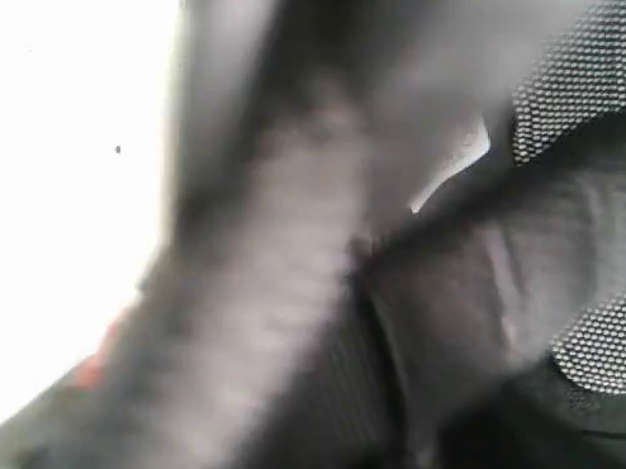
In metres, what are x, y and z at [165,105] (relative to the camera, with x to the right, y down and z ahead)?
(-0.045, -0.039, 0.187)

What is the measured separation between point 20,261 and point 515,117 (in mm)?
161

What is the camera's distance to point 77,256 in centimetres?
19.9

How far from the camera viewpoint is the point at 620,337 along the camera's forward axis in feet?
0.682

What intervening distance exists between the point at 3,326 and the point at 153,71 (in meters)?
0.099

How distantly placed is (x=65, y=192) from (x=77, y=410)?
11.3cm

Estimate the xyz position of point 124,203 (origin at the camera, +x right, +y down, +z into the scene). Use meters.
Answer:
(-0.060, -0.010, 0.195)

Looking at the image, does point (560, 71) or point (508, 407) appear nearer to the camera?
point (508, 407)

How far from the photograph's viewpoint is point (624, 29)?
0.610ft

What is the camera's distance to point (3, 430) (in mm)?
85

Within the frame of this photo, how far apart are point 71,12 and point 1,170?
5.3 centimetres

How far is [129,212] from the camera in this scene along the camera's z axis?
0.642 ft

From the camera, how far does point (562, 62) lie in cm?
18.8

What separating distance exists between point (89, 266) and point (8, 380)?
2.05 inches

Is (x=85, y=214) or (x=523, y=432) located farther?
(x=85, y=214)

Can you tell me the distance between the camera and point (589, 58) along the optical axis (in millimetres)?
188

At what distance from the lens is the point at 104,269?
7.91 inches

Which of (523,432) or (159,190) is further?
(159,190)

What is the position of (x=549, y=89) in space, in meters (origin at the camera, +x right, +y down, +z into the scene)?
(0.070, -0.043, 0.191)

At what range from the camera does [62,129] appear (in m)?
0.187

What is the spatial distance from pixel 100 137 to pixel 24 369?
0.086 metres
